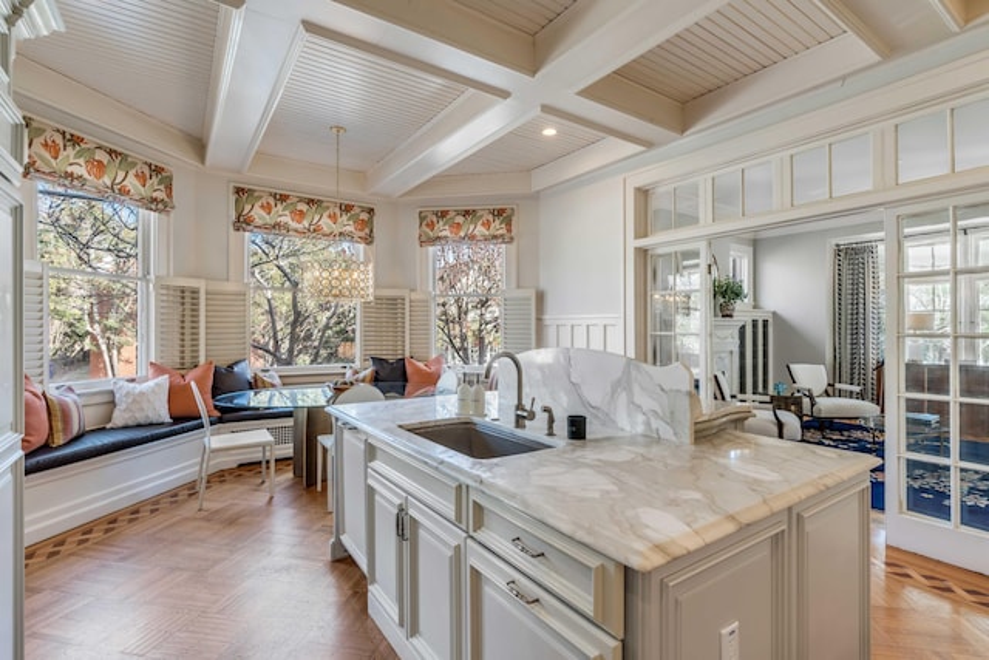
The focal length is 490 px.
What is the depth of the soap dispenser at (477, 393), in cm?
222.9
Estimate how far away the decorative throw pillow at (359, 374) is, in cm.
482.6
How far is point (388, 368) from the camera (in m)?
5.28
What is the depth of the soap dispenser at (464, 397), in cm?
224.4
